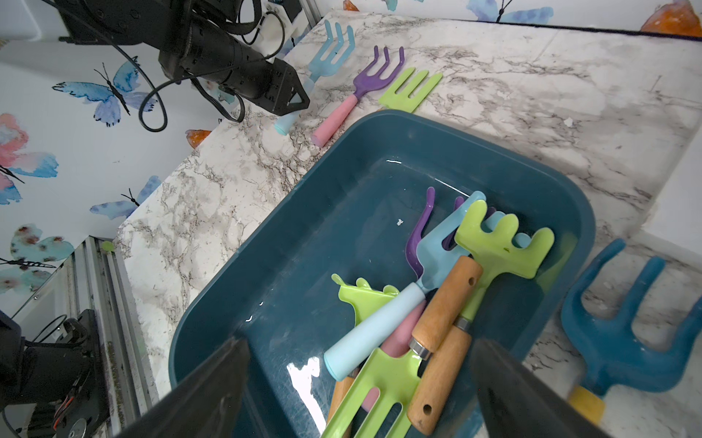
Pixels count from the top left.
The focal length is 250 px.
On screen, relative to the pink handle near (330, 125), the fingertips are lower.
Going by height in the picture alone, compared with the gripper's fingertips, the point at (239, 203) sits higher.
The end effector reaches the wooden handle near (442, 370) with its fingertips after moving 3 inches to the right, 4 inches down and 2 inches forward.
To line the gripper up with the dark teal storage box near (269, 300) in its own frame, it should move 4 inches to the left and 5 inches down.
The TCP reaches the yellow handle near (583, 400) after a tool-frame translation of 6 inches to the right, 4 inches down and 2 inches forward.
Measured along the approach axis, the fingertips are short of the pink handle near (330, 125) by 14 inches.
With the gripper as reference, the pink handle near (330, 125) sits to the left.
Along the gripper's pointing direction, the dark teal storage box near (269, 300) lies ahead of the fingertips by 7 inches.
